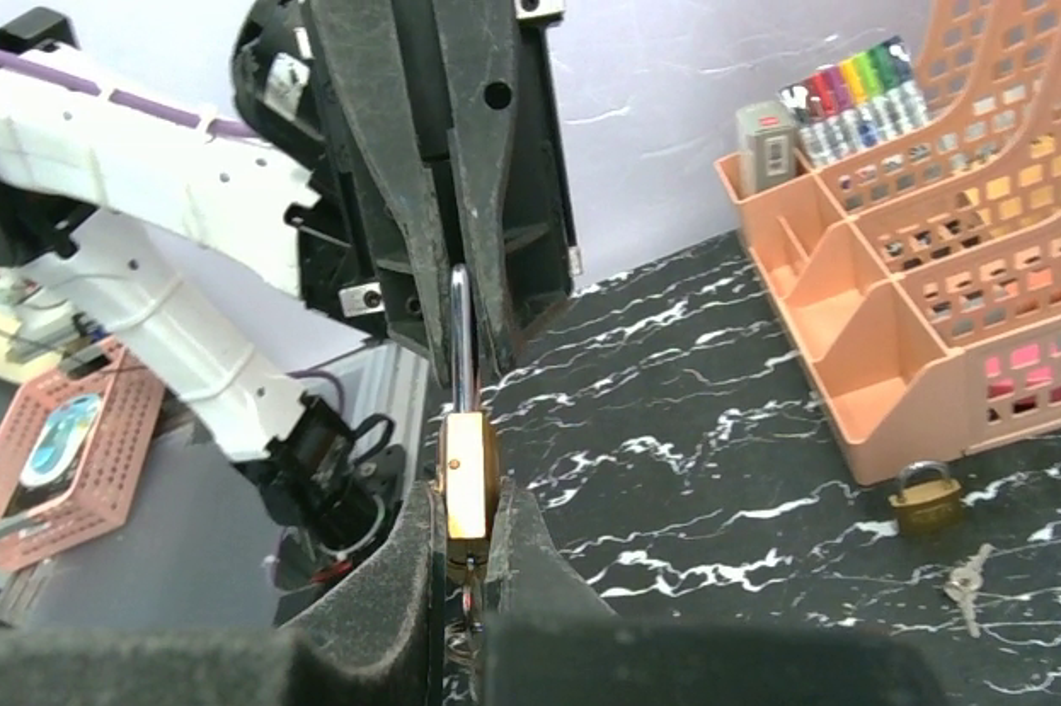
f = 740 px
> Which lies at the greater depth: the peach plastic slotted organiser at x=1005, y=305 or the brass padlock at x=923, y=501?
peach plastic slotted organiser
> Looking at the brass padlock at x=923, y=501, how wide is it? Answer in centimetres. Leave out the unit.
3.7
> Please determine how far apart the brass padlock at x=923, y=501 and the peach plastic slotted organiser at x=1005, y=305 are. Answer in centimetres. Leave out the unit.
16.4
